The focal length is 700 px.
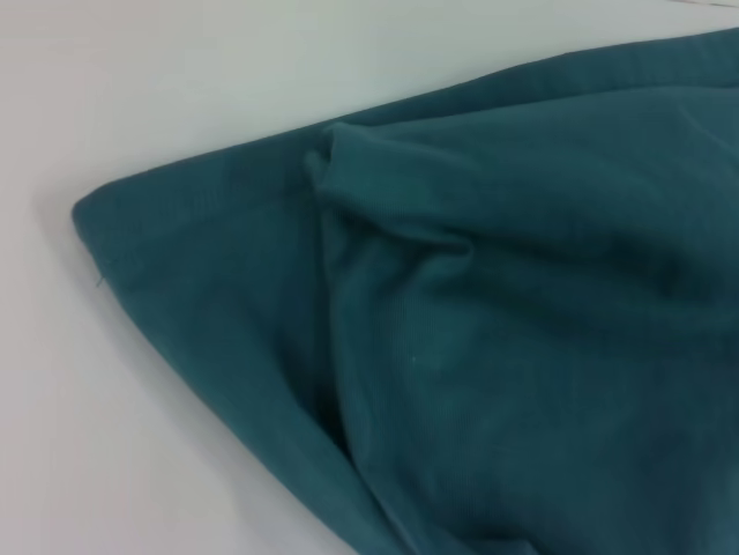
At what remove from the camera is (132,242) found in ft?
0.715

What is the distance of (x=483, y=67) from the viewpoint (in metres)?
0.290

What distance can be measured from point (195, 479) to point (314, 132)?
0.124 m

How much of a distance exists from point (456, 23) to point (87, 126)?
155 mm

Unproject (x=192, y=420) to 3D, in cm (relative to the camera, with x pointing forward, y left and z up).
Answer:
(20.3, 4.9, -4.0)

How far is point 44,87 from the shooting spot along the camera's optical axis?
0.235 m

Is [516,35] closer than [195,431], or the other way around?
[195,431]

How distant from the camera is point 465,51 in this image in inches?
11.47

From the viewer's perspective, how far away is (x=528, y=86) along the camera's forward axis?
0.940ft

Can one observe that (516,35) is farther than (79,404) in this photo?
Yes

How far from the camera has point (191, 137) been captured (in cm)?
24.1

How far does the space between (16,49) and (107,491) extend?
0.151 metres

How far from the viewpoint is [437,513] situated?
20.7 centimetres

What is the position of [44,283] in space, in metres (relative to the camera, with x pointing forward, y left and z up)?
(0.208, 0.093, -0.001)

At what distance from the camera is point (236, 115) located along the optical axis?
9.84 inches

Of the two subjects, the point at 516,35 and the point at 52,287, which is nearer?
the point at 52,287

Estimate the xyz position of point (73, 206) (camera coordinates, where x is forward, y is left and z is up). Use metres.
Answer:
(0.218, 0.089, 0.023)

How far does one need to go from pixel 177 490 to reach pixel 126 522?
0.015 m

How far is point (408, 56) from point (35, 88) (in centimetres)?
13.8

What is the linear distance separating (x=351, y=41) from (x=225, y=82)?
56mm

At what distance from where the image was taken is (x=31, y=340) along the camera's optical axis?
200 mm
